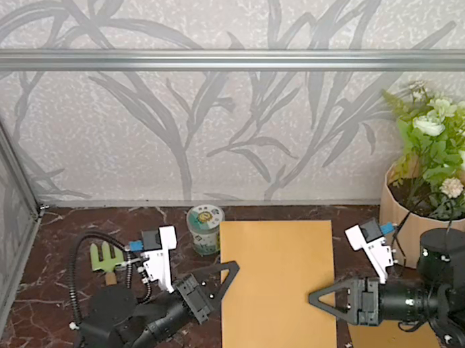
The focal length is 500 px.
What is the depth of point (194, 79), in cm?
101.5
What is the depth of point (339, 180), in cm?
121.9
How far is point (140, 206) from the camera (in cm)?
123.5
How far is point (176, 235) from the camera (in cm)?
68.1
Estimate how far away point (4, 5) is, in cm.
89.3
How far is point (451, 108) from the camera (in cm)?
95.2
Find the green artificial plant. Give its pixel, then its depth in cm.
(443, 146), 92.6 cm
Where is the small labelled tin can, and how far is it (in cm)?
(205, 221), 108.6 cm
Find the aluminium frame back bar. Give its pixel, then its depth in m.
(284, 58), 0.970 m
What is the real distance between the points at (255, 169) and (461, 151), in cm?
47.0
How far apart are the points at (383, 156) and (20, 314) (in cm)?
88.3
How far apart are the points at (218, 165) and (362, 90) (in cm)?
36.7
